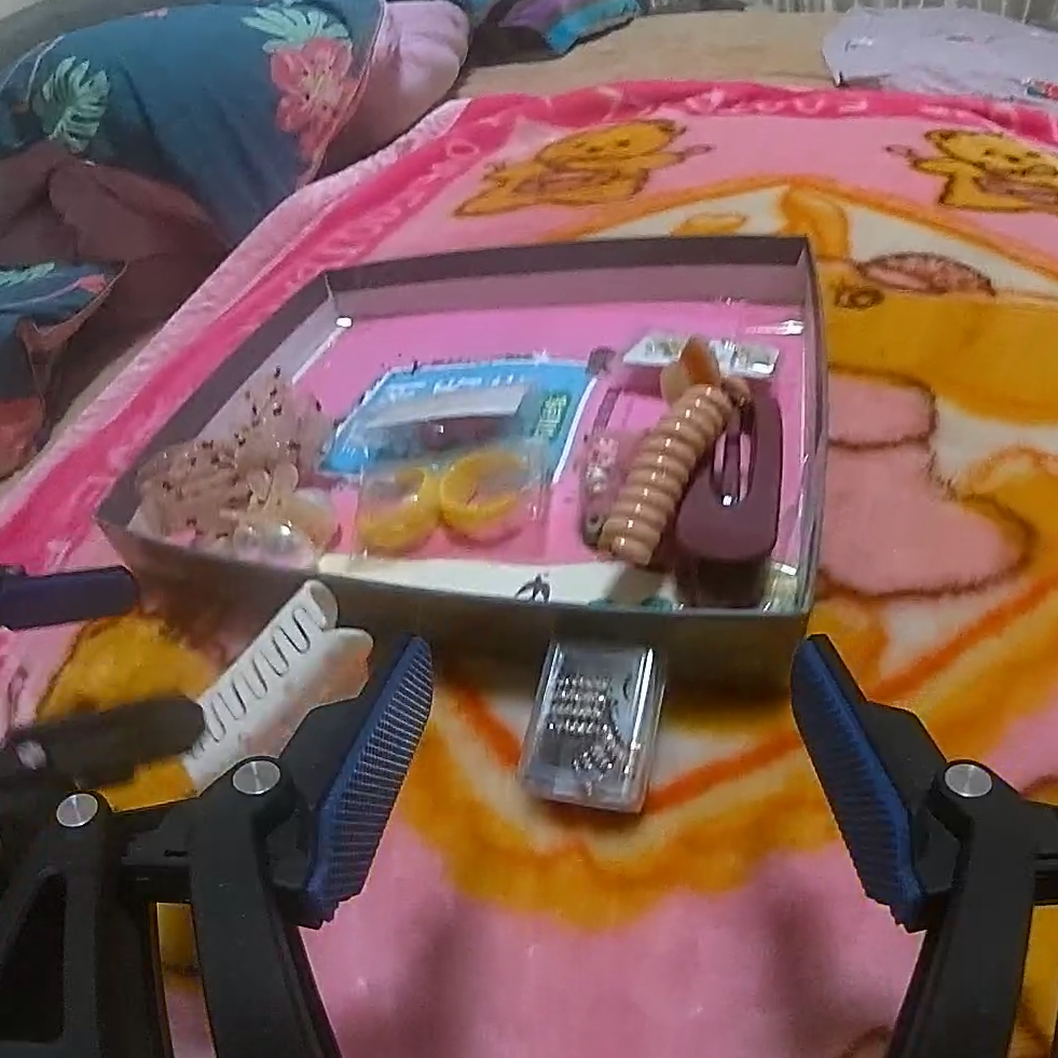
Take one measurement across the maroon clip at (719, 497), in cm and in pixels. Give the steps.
Actual span ≈ 3.0 cm
Edges: (685, 495), (780, 501)
Apparent span = √((780 - 685)² + (501 - 495)²) = 95 px
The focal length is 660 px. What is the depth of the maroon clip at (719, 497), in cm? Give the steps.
Depth = focal length · actual span / apparent span = 660 · 3.0 / 95 = 20.8 cm
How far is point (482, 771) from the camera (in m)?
0.177
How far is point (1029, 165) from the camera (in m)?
0.442
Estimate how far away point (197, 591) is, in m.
0.239
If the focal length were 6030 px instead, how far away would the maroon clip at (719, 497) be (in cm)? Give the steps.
Depth = focal length · actual span / apparent span = 6030 · 3.0 / 95 = 190.4 cm
